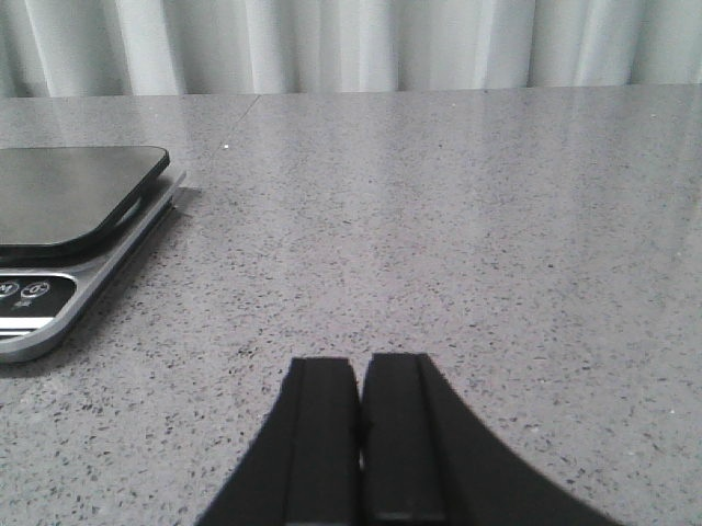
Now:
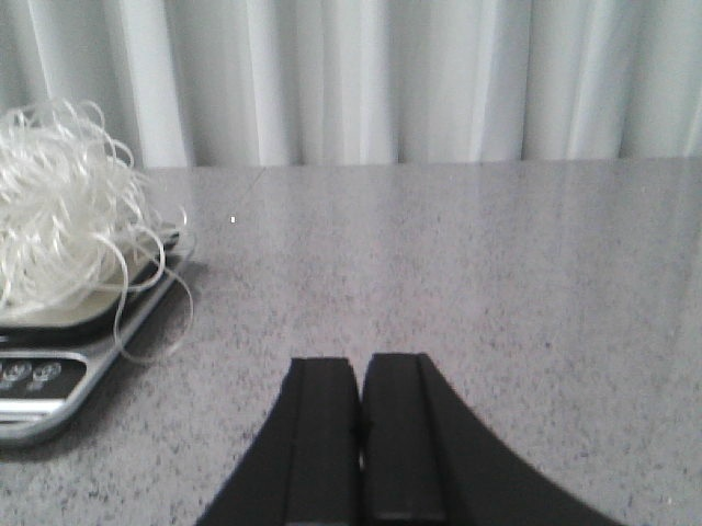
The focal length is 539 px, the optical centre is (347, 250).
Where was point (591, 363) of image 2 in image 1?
[595, 282]
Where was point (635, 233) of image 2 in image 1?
[643, 158]
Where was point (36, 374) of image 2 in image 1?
[24, 291]
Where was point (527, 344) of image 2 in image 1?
[529, 265]
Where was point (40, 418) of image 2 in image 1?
[28, 333]
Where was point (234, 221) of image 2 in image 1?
[227, 148]
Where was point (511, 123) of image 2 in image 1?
[518, 47]
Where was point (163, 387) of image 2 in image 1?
[157, 306]
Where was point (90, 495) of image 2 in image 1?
[84, 408]
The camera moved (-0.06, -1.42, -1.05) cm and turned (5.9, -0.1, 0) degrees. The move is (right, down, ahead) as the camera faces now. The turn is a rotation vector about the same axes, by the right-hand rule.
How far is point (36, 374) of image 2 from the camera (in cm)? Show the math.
In image 1: (24, 291)
Lens distortion: small
Without the rotation = (24, 291) rotated by (-5.9, 0.1, 0) degrees = (21, 347)
Disparity in y = 347 - 374 = -27 px
Pixels from centre = 347 - 250 = 97 px
Depth = (focal length * move down - pixels from centre * move ahead) / disparity = (539 * (-1.42) - 97 * (-1.05)) / (-27) = (-765.38 - (-101.85)) / (-27) = -663.53 / (-27) = 24.6 cm
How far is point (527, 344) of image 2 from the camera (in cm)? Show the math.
In image 1: (529, 265)
Lens distortion: small
Without the rotation = (529, 265) rotated by (-5.9, 0.1, 0) degrees = (532, 321)
Disparity in y = 321 - 344 = -23 px
Pixels from centre = 321 - 250 = 71 px
Depth = (focal length * move down - pixels from centre * move ahead) / disparity = (539 * (-1.42) - 71 * (-1.05)) / (-23) = (-765.38 - (-74.55)) / (-23) = -690.83 / (-23) = 30.0 cm
